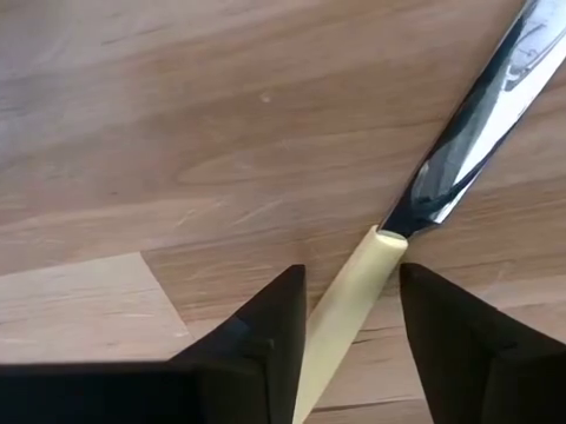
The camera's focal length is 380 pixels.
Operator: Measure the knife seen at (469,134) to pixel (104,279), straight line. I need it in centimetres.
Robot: 11.5 cm
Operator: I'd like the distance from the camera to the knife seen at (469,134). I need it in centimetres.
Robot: 8.5 cm
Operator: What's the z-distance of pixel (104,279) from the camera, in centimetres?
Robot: 12.6 cm
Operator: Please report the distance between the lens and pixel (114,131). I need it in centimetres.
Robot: 9.7 cm
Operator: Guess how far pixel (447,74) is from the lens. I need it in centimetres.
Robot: 8.0 cm
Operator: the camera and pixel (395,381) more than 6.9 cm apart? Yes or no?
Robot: yes
